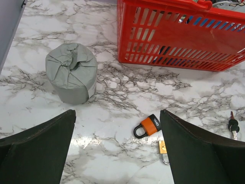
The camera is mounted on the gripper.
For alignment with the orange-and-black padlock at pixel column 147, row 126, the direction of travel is right.
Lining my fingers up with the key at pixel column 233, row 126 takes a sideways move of 33 cm to the right.
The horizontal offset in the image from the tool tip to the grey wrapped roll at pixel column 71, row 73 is 9 cm to the left.
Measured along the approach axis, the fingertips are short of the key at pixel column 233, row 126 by 12 cm.
